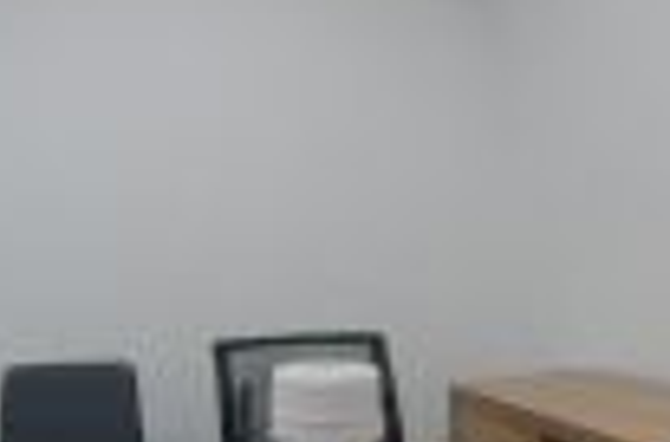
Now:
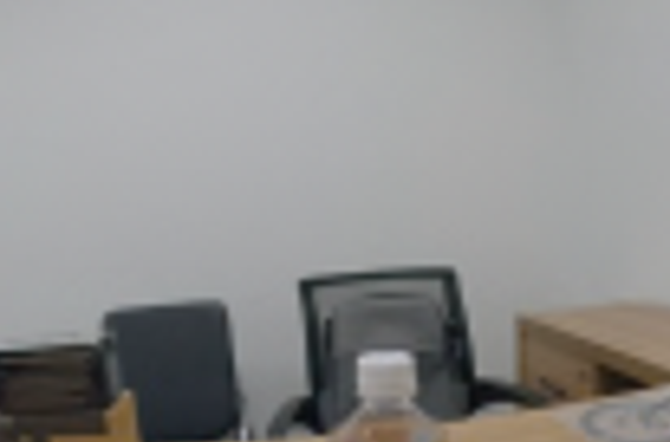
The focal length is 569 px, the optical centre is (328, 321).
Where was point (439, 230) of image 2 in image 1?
[366, 293]
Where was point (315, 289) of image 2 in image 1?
[230, 353]
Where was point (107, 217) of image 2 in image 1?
[14, 264]
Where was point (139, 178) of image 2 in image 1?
[50, 224]
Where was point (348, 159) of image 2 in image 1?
[272, 214]
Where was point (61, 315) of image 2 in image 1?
out of view
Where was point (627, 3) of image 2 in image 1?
[577, 55]
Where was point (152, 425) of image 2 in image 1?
out of view
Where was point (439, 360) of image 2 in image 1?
hidden
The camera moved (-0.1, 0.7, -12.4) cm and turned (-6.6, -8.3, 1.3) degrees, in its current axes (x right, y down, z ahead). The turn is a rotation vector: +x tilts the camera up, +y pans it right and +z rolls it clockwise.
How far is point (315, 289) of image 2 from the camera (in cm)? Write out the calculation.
Match in image 1: (230, 353)
Lens distortion: small
Without the rotation = (230, 353) rotated by (6.6, 8.3, -1.3) degrees = (313, 289)
Disparity in x = 313 − 315 = -2 px, too small to triangulate
Estimated depth ≈ 143.4 cm
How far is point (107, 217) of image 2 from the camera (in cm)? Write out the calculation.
Match in image 1: (14, 264)
Lens distortion: too large to triangulate
Estimated depth ≈ 164.8 cm
